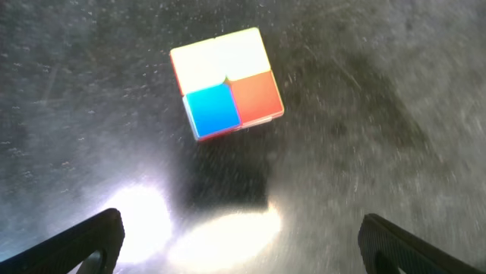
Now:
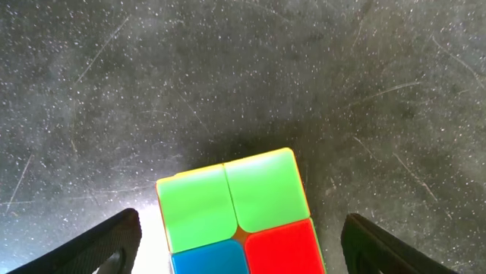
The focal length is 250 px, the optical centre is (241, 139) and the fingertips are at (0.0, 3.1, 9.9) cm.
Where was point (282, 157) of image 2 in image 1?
[252, 33]
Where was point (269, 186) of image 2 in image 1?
[245, 51]
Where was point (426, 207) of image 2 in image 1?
[353, 93]
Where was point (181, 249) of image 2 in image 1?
[190, 90]
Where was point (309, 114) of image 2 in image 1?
[271, 29]
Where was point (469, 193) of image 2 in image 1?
[381, 83]
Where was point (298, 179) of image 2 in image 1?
[263, 46]
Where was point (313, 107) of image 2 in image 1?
[274, 24]
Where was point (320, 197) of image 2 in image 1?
[281, 88]
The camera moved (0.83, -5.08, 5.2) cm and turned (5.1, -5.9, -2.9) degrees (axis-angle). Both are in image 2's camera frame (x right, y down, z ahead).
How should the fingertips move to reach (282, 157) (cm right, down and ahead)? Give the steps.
Match in image 1: (252, 33)
Lens distortion: small
Without the rotation = (252, 33) rotated by (-5.1, 5.9, 2.9) degrees = (282, 59)
Parallax in y = 59 - 157 = -98 px
Pixels from centre = 59 - 139 = -80 px
Depth = (focal length × move down - pixels from centre × move ahead) / parallax = (250 × (-5.08) - (-80) × 5.2) / (-98) = (-1270 - (-416)) / (-98) = -854 / (-98) = 8.7 cm
Right of the camera = (x - centre x) × depth / focal length = (282 - 241) × 8.7 / 250 = 1.4 cm
Down from the camera = (y - centre y) × depth / focal length = (157 - 139) × 8.7 / 250 = 0.6 cm
From the fingertips = (right, down, depth) - fingertips = (1.4, 0.6, 8.7) - (0.0, 3.1, 9.9) = (1.4, -2.5, -1.2) cm
Would the fingertips close on that exact spot? no
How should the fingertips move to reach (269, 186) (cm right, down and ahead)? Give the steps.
Match in image 1: (245, 51)
Lens distortion: small
Without the rotation = (245, 51) rotated by (-5.1, 5.9, 2.9) degrees = (274, 76)
Parallax in y = 76 - 186 = -110 px
Pixels from centre = 76 - 139 = -63 px
Depth = (focal length × move down - pixels from centre × move ahead) / parallax = (250 × (-5.08) - (-63) × 5.2) / (-110) = (-1270 - (-327.6)) / (-110) = -942.4 / (-110) = 8.6 cm
Right of the camera = (x - centre x) × depth / focal length = (269 - 241) × 8.6 / 250 = 1.0 cm
Down from the camera = (y - centre y) × depth / focal length = (186 - 139) × 8.6 / 250 = 1.6 cm
From the fingertips = (right, down, depth) - fingertips = (1.0, 1.6, 8.6) - (0.0, 3.1, 9.9) = (1.0, -1.5, -1.3) cm
Would the fingertips close on that exact spot? no
